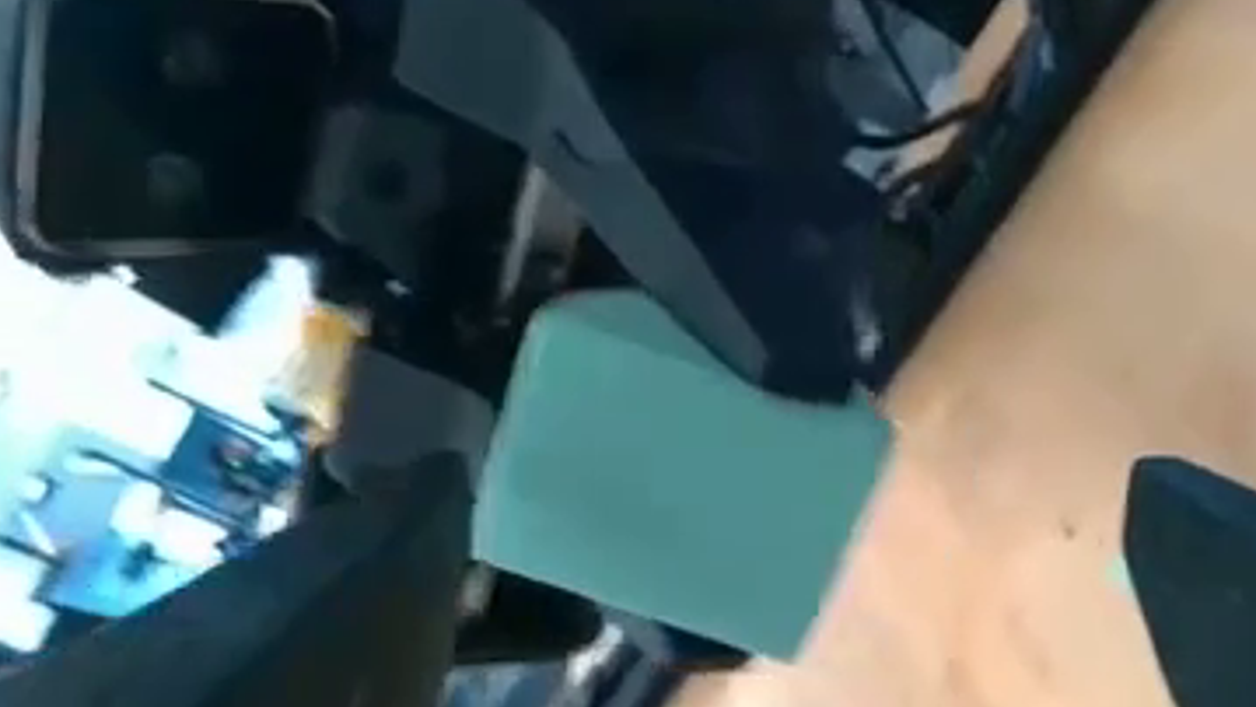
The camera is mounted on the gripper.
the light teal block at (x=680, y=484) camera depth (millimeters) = 112
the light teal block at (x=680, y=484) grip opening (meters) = 0.04
